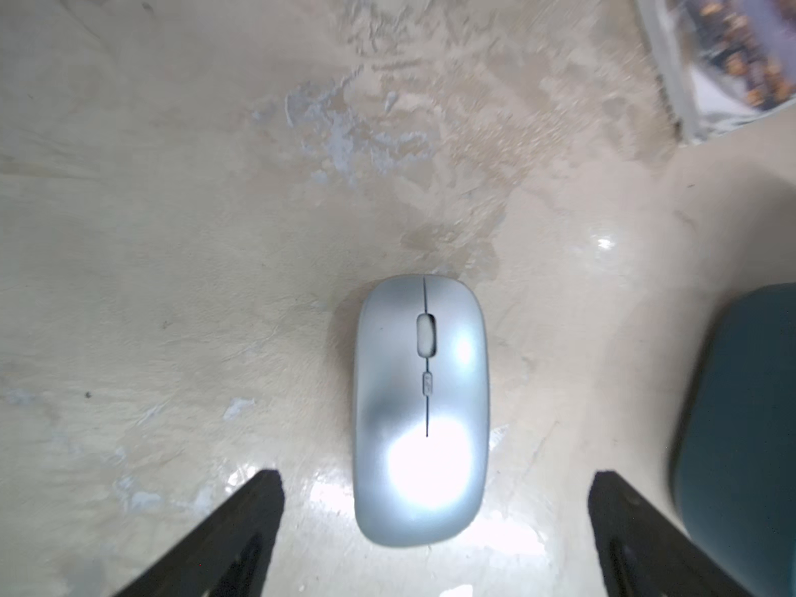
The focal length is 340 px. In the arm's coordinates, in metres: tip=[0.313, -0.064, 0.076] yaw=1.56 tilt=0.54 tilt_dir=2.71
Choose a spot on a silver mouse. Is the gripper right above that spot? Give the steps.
Silver mouse: at (421, 410)
Spot straight below the gripper: (419, 437)
Offset right in the image ≈ 0.001 m
Offset up in the image ≈ 0.010 m
Image right, in the arm's axes = (cos(yaw), sin(yaw)) = (cos(1.56), sin(1.56)) = (0.011, 1.000)
Image up, in the arm's axes = (-sin(yaw), cos(yaw)) = (-1.000, 0.011)
Move = offset right × image right + offset up × image up = 0.001 × (0.011, 1.000) + 0.010 × (-1.000, 0.011) = (-0.010, 0.001) m
Target = tip + move = (0.313, -0.064) + (-0.010, 0.001) = (0.303, -0.063) m
Distance to move = √((-0.010)² + 0.001²) = 0.010 m
Lined up (within 0.02 m)? 0.010 < 0.02, so yes
